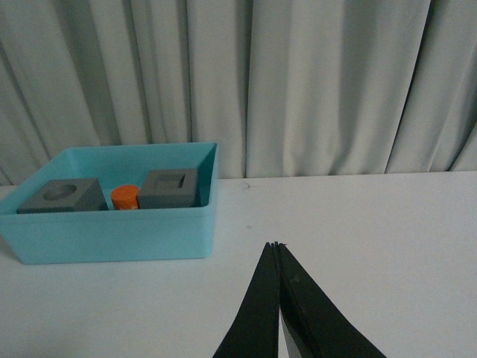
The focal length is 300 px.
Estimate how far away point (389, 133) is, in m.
0.618
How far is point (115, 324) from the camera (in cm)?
37.5
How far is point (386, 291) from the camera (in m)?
0.408
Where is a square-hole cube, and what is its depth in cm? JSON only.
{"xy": [168, 188], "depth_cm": 50.0}
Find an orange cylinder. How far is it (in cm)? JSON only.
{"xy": [124, 194], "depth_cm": 48.1}
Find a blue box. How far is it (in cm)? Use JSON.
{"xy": [176, 233], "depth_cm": 43.2}
